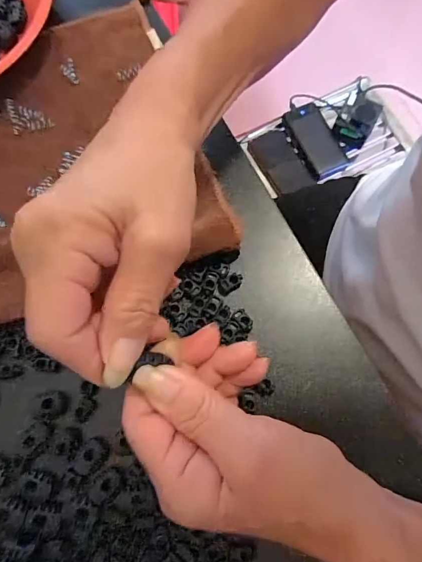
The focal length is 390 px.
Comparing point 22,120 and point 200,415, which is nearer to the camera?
point 200,415

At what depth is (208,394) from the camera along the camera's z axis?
0.167 m

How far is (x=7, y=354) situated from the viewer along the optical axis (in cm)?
24.8

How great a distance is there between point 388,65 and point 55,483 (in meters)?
0.947

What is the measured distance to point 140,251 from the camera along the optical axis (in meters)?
0.150

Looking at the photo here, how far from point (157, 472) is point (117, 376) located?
45 millimetres

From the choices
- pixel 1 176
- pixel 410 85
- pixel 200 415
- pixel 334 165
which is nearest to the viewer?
pixel 200 415

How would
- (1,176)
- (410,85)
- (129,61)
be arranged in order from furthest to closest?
(410,85), (129,61), (1,176)

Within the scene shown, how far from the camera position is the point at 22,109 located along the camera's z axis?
0.307 m

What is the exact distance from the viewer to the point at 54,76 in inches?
12.52

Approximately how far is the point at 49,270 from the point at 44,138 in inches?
8.15

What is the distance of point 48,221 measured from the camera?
0.137 meters

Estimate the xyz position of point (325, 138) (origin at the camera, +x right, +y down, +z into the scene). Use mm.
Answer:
(228, -281, 808)

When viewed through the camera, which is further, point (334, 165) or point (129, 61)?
point (334, 165)

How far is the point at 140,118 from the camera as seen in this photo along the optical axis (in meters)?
0.170

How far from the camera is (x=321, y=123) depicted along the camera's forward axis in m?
0.815

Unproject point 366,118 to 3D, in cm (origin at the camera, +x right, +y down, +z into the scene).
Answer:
(29.1, -30.2, 76.5)

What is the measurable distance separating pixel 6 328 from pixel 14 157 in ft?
0.433

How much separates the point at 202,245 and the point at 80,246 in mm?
121

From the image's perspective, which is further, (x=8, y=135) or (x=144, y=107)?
(x=8, y=135)

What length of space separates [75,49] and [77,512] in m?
0.341

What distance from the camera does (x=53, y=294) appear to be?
0.140 m

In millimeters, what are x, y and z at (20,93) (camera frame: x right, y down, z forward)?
(-149, -145, 312)
